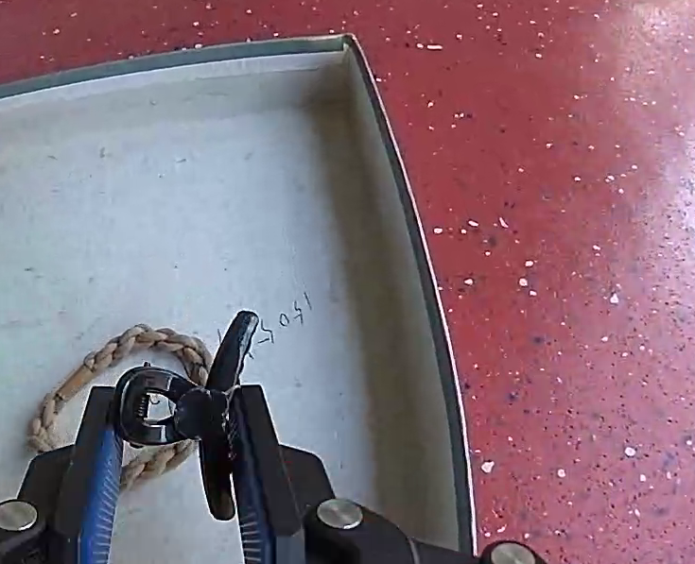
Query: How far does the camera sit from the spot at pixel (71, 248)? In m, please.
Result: The spot at pixel (71, 248) sits about 0.193 meters away.
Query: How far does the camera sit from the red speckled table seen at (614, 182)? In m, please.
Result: It's about 0.224 meters away.
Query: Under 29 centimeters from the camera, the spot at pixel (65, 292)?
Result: yes
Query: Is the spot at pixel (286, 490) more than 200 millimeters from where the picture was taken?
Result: no
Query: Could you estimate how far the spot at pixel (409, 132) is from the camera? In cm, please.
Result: 23.2 centimeters, roughly.
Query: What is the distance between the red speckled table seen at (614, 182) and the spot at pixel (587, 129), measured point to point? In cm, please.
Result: It comes to 2.9 centimeters.
